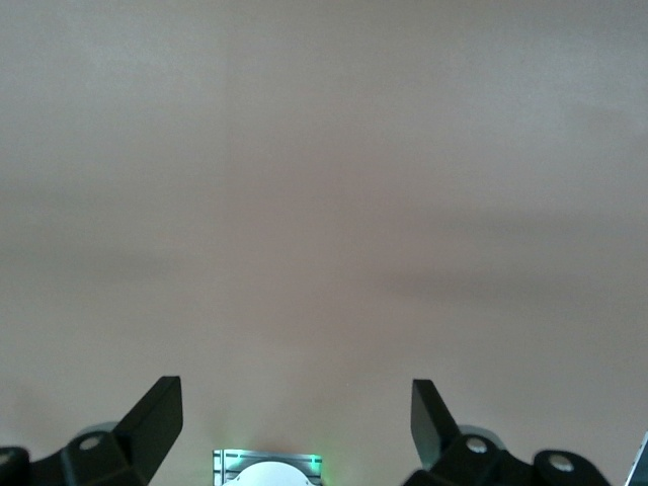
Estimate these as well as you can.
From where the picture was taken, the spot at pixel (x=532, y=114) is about 52.6 centimeters away.
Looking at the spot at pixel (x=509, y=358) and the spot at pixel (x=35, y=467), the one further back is the spot at pixel (x=509, y=358).
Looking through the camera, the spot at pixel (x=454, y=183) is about 55.3 centimeters away.
